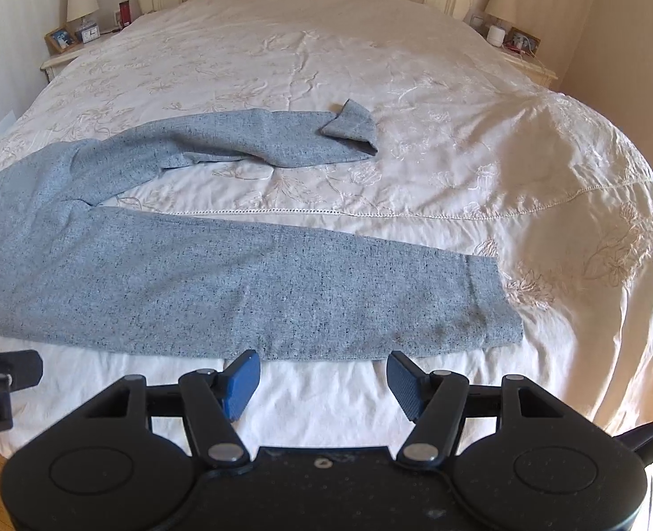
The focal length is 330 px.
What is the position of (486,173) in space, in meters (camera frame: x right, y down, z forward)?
(0.288, -0.169, 0.537)

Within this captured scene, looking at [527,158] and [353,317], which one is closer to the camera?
[353,317]

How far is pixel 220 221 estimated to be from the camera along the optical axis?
0.409 metres

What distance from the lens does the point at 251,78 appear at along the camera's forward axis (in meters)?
0.674

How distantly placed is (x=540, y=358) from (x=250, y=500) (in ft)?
1.354

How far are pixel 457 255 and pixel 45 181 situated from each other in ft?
2.216

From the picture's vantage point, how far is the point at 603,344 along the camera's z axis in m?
0.317

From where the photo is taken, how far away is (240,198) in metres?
0.446

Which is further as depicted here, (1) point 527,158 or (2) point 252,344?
(1) point 527,158

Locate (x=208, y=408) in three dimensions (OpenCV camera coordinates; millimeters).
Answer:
(-28, 34, 70)

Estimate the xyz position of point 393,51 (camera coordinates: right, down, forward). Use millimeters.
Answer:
(212, -678, 887)

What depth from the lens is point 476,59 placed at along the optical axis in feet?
2.993

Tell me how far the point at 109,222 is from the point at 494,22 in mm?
2251

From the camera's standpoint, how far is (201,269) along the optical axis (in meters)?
0.371

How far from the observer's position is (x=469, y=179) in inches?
20.57

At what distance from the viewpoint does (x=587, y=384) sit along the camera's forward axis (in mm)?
314

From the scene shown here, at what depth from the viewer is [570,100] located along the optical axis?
59.7cm

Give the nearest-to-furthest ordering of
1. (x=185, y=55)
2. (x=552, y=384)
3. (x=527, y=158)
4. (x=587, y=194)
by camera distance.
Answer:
(x=552, y=384), (x=587, y=194), (x=527, y=158), (x=185, y=55)

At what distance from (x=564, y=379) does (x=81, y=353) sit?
1.904 feet

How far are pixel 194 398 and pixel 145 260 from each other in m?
0.346

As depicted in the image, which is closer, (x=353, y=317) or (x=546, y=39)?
(x=353, y=317)

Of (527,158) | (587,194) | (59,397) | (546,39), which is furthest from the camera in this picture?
(546,39)

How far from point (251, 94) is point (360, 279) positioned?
1.583 ft
